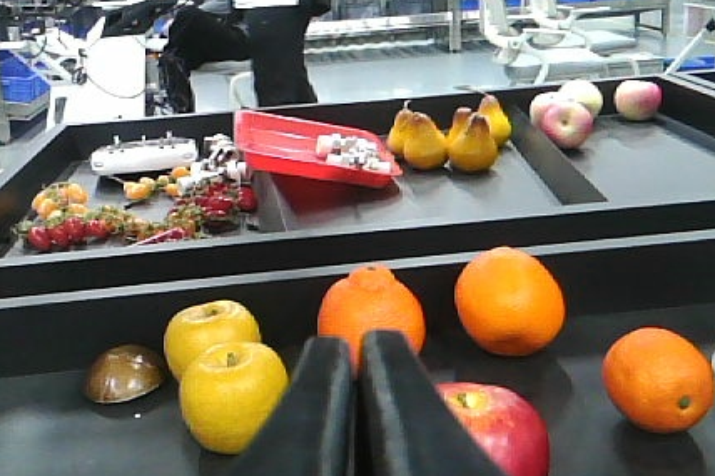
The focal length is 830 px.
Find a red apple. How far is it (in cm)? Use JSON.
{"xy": [567, 122], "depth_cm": 134.1}
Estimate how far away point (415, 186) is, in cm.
123.5
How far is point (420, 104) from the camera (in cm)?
152.0
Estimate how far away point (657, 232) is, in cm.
90.9
